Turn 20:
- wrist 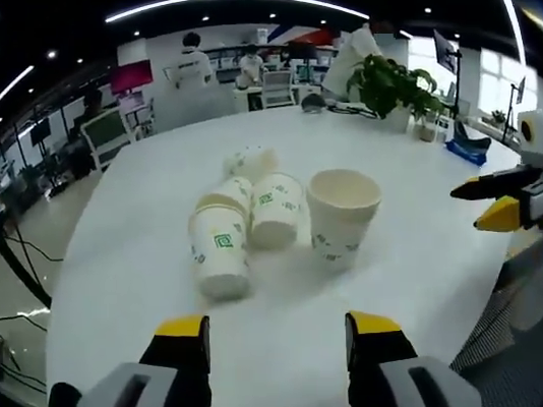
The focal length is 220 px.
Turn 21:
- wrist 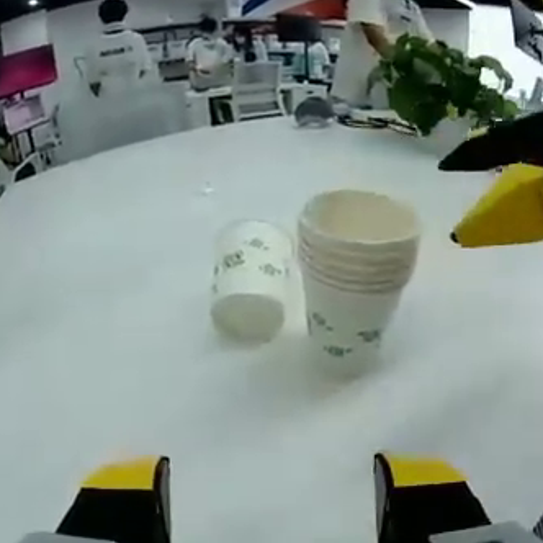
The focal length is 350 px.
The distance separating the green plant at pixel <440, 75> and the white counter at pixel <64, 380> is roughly 86.5 cm.
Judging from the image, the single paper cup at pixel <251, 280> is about 10.0 cm long.
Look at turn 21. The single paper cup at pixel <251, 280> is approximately 5.9 cm in width.
